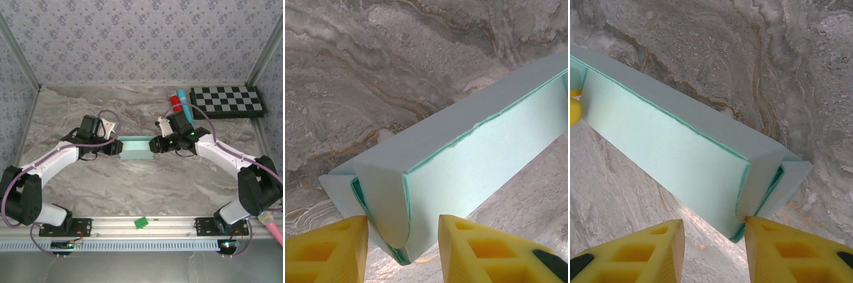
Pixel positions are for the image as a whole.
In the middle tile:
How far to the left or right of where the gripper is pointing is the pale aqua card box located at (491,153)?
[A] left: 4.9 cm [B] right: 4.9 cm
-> [B] right: 4.9 cm
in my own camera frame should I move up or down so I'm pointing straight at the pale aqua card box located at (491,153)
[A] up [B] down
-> [A] up
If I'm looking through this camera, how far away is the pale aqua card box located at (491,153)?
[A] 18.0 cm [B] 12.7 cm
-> [B] 12.7 cm
